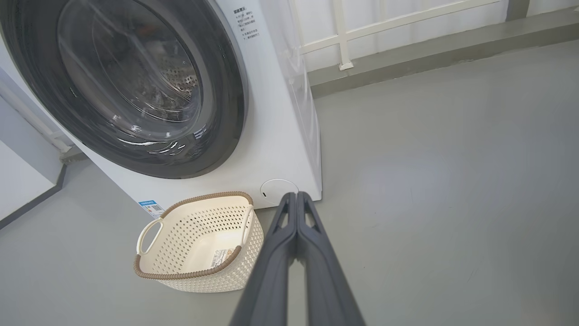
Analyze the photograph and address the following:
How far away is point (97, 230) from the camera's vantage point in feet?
2.809

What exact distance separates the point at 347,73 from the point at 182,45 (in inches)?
34.82

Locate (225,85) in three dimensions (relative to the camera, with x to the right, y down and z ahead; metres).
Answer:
(-0.108, -0.132, 0.377)

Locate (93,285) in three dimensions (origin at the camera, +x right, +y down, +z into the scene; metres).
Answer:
(-0.588, 0.369, 0.647)

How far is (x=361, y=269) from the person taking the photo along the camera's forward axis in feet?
1.469

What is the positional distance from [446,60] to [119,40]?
4.023 ft

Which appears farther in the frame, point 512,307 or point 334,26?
point 334,26

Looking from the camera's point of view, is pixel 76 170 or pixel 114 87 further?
pixel 76 170

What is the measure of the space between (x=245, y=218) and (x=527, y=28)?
1.391 metres

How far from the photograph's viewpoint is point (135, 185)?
0.621 m

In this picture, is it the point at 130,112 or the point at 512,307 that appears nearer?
the point at 512,307

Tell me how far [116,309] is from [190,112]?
0.548 meters

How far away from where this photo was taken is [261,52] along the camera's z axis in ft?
1.208

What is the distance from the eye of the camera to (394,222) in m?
0.504

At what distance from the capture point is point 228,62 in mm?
351

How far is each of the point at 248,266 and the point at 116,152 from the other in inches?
15.75

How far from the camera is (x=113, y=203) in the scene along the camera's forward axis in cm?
98.2

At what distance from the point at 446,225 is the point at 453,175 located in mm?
155

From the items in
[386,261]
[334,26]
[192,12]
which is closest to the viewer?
[192,12]

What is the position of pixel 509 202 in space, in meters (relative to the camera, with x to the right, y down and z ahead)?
(0.470, 0.083, 0.457)

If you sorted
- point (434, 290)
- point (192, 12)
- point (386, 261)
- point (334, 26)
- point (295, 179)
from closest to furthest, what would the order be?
point (192, 12) < point (434, 290) < point (386, 261) < point (295, 179) < point (334, 26)

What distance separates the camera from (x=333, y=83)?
108.6 cm

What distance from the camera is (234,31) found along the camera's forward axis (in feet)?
1.156
